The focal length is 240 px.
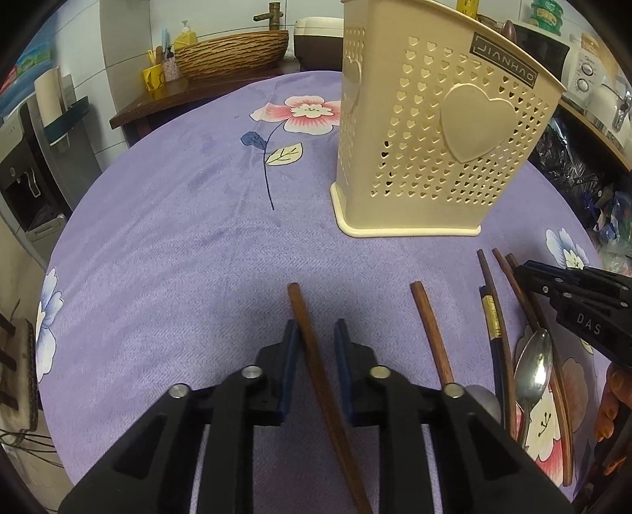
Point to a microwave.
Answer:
(588, 71)

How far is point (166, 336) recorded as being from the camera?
11.9 cm

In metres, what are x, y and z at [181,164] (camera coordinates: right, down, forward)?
(-0.143, -0.107, 0.213)

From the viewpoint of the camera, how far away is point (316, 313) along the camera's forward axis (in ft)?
0.443

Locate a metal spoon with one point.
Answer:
[533, 367]

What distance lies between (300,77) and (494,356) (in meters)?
0.506

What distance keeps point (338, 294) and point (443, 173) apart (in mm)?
98

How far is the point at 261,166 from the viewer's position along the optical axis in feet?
0.688

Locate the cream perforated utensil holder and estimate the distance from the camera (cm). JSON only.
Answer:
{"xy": [434, 131], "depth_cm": 10.0}

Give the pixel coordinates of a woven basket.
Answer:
(233,53)

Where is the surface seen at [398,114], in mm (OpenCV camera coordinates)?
(38, -71, 93)

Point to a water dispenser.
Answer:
(28,185)

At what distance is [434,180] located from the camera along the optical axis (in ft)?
0.426

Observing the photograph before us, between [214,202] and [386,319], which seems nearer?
[386,319]

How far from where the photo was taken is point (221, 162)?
0.701ft

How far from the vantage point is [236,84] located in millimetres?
488

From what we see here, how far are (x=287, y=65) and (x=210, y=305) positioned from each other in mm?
813

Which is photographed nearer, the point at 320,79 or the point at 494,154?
the point at 494,154

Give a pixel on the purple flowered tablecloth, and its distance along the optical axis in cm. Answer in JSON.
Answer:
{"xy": [166, 245], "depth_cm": 15.4}

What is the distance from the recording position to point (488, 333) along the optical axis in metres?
0.130

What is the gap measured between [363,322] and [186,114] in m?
0.414

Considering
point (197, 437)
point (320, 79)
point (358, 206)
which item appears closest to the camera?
point (197, 437)

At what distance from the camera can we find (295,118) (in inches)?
11.09
